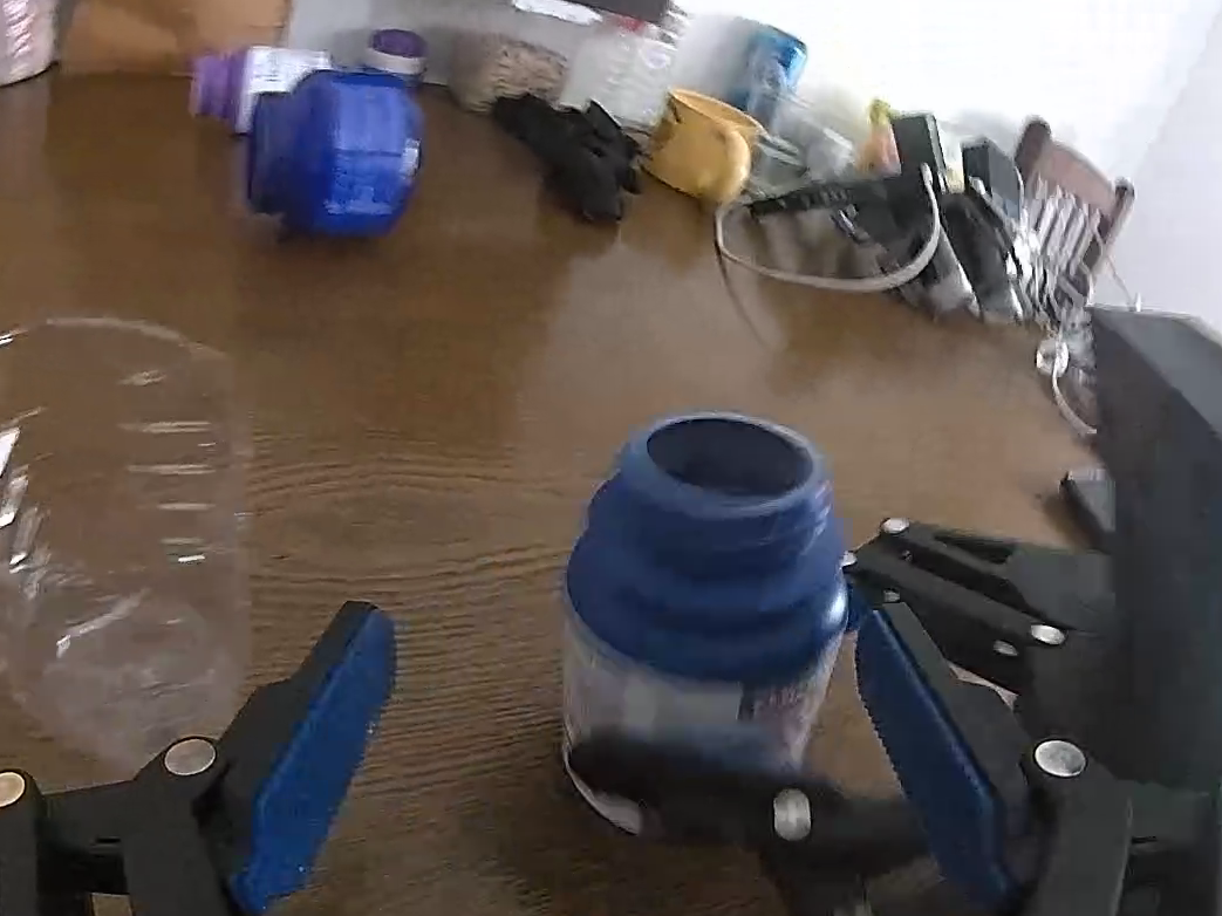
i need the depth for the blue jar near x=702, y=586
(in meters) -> 0.134 meters.
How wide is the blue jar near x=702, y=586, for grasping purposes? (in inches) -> 2.3 inches.
